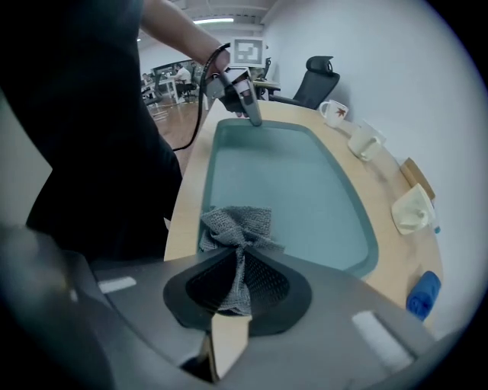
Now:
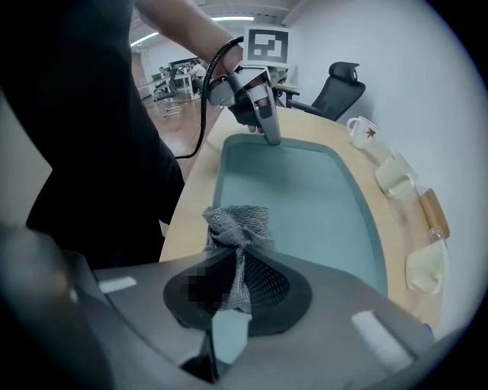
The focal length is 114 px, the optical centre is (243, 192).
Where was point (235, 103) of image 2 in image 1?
[225, 95]
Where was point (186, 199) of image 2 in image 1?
[192, 163]
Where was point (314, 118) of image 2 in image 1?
[293, 107]
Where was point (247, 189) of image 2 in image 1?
[239, 153]
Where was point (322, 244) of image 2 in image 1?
[302, 185]
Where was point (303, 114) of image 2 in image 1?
[283, 105]
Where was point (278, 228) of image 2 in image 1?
[265, 174]
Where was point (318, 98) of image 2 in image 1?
[298, 92]
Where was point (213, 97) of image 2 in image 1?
[208, 91]
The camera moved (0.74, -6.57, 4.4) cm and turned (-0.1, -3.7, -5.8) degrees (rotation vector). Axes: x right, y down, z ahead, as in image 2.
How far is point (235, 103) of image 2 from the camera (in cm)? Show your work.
Match in image 1: (225, 95)
Lens distortion: too large to triangulate
Depth by eye ≈ 17.1 cm
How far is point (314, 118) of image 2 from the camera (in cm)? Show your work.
Match in image 1: (293, 107)
Lens distortion: too large to triangulate
Depth by eye ≈ 35.3 cm
